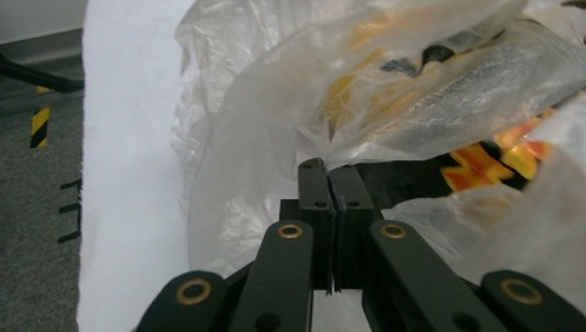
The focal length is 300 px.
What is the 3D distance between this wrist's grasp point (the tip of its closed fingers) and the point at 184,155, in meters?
0.113

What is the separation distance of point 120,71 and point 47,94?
1241 mm

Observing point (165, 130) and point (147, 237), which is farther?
point (165, 130)

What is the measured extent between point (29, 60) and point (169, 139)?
144.6 cm

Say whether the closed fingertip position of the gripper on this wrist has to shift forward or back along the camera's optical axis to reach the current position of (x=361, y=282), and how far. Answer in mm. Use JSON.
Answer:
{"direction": "back", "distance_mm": 33}

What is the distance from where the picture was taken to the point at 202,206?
0.507 feet

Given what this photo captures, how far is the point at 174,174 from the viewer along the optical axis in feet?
0.621

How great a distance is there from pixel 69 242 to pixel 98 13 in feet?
2.557

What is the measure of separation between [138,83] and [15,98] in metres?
1.330

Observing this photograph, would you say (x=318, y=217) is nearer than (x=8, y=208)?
Yes

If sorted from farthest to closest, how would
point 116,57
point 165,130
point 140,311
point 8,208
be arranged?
1. point 8,208
2. point 116,57
3. point 165,130
4. point 140,311

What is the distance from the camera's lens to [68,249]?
0.823 metres

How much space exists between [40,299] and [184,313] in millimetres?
995

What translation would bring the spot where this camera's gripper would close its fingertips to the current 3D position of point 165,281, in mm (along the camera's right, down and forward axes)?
(-75, 51, 39)

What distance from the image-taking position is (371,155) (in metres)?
0.107

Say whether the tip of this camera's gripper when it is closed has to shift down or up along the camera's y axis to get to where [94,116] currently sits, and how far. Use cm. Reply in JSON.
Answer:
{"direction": "up", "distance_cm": 4.4}

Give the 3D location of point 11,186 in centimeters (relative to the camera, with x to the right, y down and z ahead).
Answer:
(-89.3, 6.3, 94.4)

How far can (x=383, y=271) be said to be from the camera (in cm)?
6.4

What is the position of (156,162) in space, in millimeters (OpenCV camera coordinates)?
(-89, -2, 195)

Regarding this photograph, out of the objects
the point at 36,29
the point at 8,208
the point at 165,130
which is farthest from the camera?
the point at 36,29

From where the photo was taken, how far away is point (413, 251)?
0.065 meters

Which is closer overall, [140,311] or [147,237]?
[140,311]

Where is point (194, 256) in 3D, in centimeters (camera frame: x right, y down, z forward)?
(-4.9, 4.4, 14.7)

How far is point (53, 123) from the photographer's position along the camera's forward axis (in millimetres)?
1081

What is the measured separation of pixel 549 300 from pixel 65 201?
3.717ft

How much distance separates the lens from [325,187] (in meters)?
0.089

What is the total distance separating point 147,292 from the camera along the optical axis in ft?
0.491
